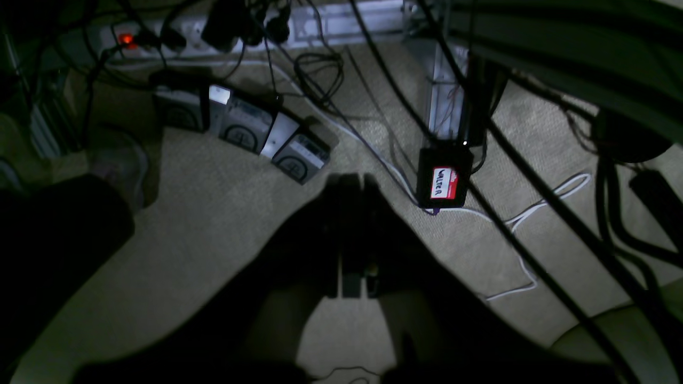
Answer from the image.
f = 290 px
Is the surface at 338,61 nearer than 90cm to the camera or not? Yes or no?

yes

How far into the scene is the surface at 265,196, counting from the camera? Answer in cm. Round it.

I'd say 73cm.

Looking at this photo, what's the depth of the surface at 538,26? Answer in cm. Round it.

The surface at 538,26 sits about 23cm away.

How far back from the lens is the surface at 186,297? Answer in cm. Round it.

Somewhere near 95cm.

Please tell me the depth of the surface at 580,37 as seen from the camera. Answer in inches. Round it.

Around 8in.

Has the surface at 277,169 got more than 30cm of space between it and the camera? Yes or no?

yes

